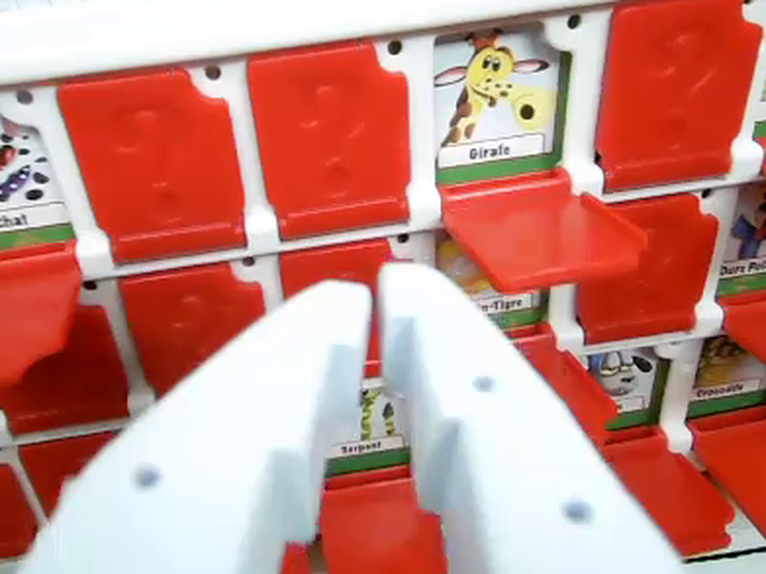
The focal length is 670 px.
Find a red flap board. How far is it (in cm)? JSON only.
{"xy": [328, 106], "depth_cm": 11.7}
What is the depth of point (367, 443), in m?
0.17
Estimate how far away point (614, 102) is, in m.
0.12
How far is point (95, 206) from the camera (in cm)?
12.3
